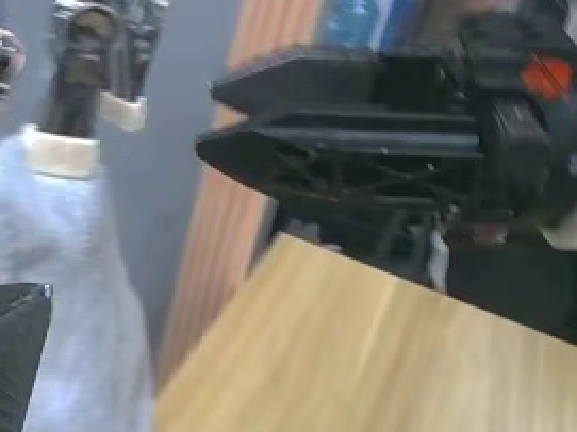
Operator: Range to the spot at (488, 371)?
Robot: 64.0 cm
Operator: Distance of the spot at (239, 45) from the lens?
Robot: 60.1 cm
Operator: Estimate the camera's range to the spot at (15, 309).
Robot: 8.9 cm
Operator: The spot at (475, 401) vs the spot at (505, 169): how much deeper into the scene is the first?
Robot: 37.8 cm
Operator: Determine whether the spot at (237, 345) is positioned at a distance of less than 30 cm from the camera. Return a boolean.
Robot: false
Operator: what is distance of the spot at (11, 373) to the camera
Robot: 8.8 cm
